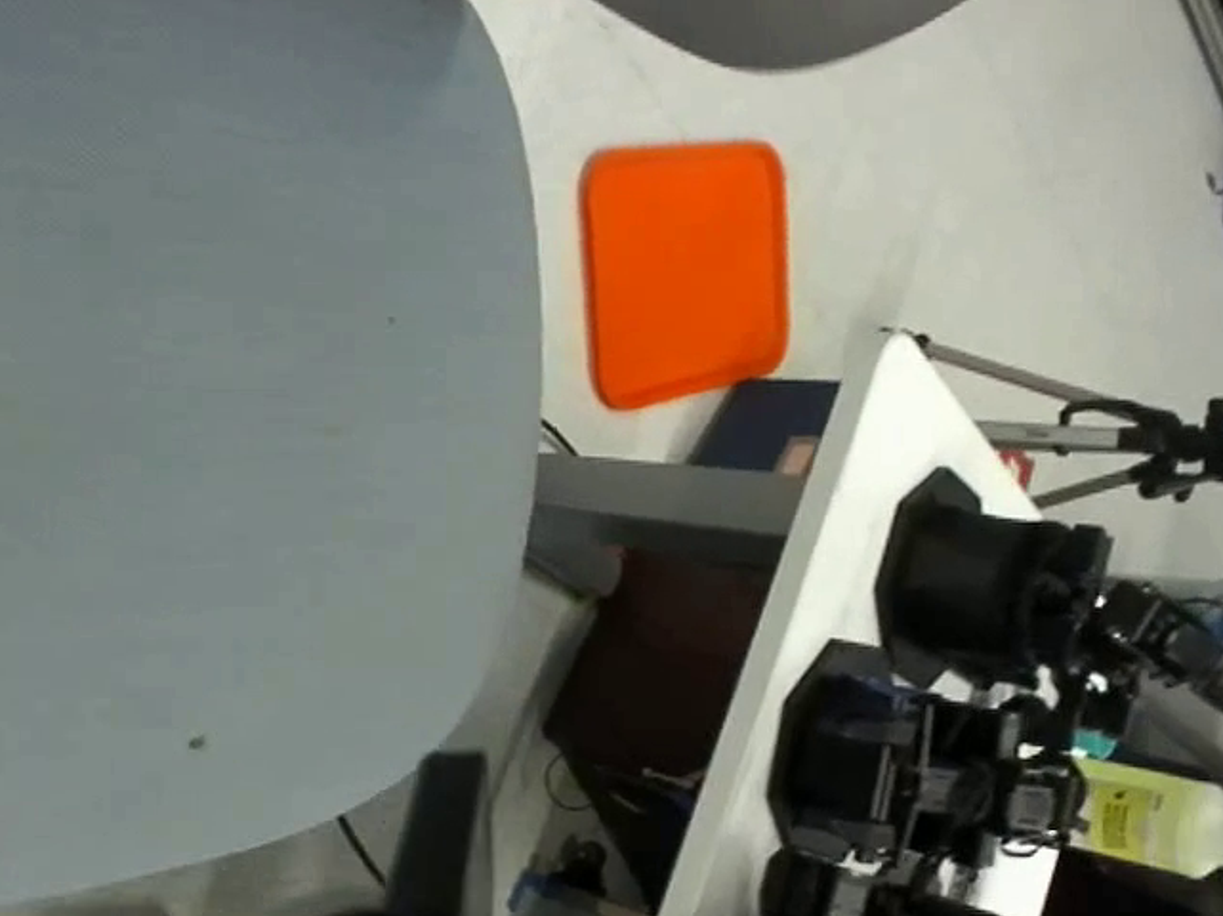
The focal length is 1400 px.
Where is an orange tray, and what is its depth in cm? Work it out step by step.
Pixel: (684, 235)
Edge pixels: (679, 147), (693, 391)
Size in the image = √((693 - 679)² + (391 - 147)²) = 244 px
True size ≈ 29.4 cm
Distance from the camera = focal length · true size / size in the image = 1400 · 29.4 / 244 = 168.7 cm
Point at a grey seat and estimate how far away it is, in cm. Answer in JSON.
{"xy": [31, 249], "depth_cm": 55.2}
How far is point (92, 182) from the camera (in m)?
0.568
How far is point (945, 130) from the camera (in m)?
2.205
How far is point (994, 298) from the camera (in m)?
2.447
